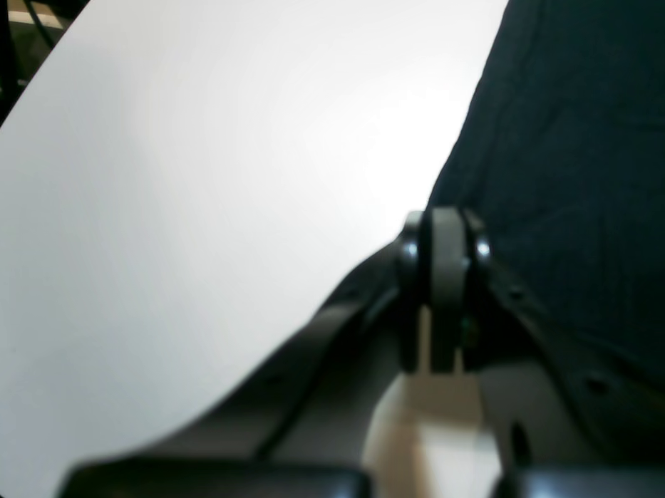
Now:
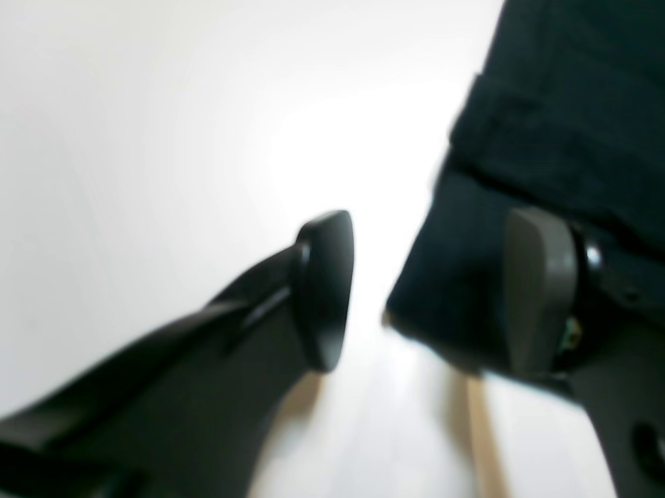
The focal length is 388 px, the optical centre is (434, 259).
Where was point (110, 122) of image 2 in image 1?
out of view
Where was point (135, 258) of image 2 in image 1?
[322, 45]
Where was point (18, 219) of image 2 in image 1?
[249, 35]
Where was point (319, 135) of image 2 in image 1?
out of view
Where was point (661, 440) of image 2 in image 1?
on the gripper
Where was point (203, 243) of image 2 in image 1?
[360, 33]
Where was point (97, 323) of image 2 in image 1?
[311, 77]
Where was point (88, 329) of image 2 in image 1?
[308, 80]
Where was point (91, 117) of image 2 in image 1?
out of view
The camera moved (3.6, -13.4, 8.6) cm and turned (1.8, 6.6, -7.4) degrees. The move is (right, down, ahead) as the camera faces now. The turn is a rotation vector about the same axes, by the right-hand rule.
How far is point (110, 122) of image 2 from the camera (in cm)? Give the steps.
Same point in image 1: out of view, so can't triangulate
Depth ≈ 16.8 cm
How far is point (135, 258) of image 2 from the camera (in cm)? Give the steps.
Same point in image 1: (322, 45)
Lens distortion: small
With the camera's turn undone = (322, 45) rotated by (-1.8, -6.6, 7.4) degrees = (303, 37)
Parallax in y = 37 − 258 = -221 px
Pixels from centre = 37 − 259 = -222 px
Depth = (focal length × move down − pixels from centre × move ahead) / parallax = (388 × (-13.4) − (-222) × 8.6) / (-221) = (-5199.2 − (-1909.2)) / (-221) = -3290 / (-221) = 14.9 cm
